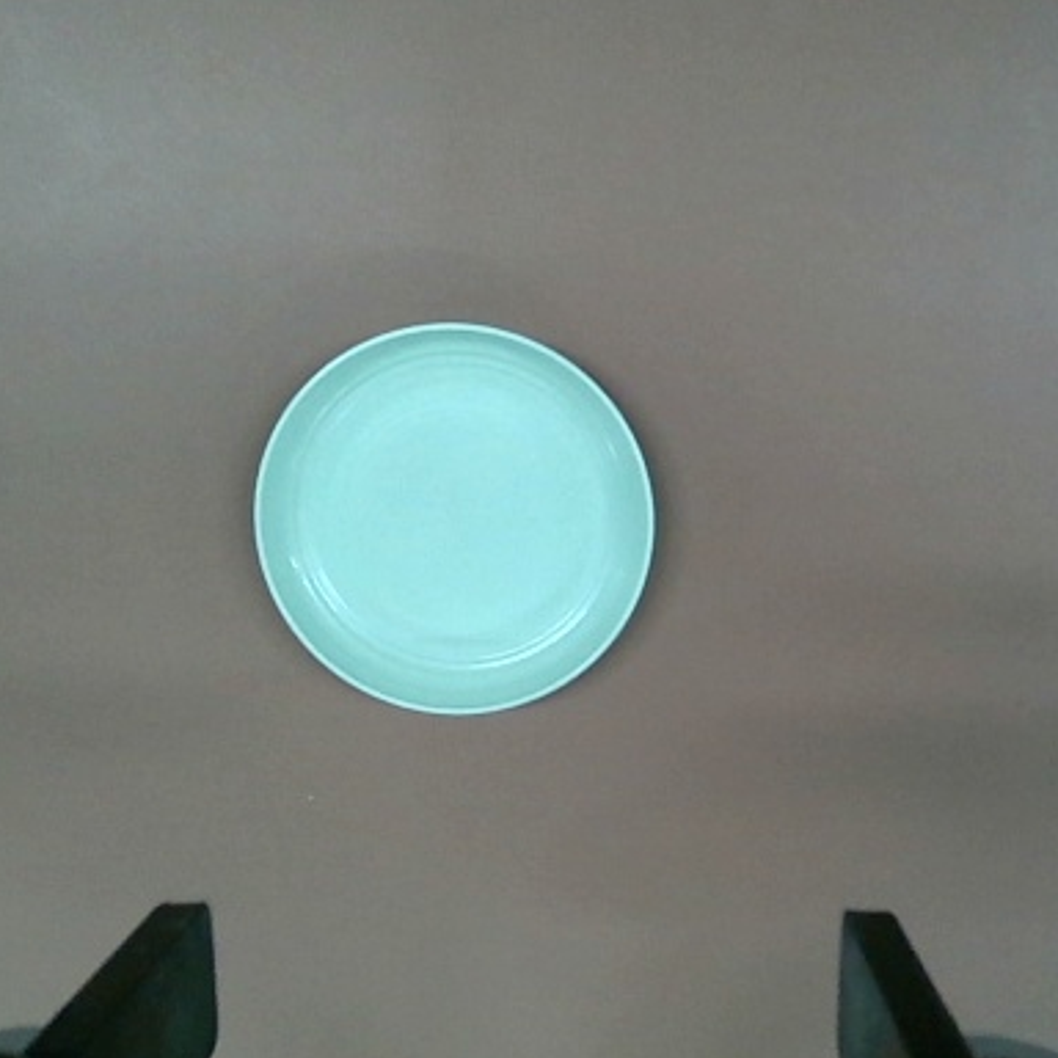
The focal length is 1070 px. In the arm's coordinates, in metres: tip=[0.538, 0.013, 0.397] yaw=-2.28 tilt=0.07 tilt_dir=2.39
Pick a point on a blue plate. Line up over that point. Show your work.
Blue plate: pixel (455, 508)
Where the gripper would land: (580, 525)
Error right in the image ≈ -0.065 m
Error up in the image ≈ 0.009 m
Image right, in the arm's axes = (cos(yaw), sin(yaw)) = (cos(-2.28), sin(-2.28)) = (-0.651, -0.759)
Image up, in the arm's axes = (-sin(yaw), cos(yaw)) = (0.759, -0.651)
Move = error right * image right + error up * image up = -0.065 * (-0.651, -0.759) + 0.009 * (0.759, -0.651) = (0.049, 0.043) m
New position = tip + move = (0.538, 0.013) + (0.049, 0.043) = (0.587, 0.056) m
Length of the move = sqrt(0.049^2 + 0.043^2) = 0.065 m
Lined up already (within 0.02 m)? 0.065 >= 0.02, so no
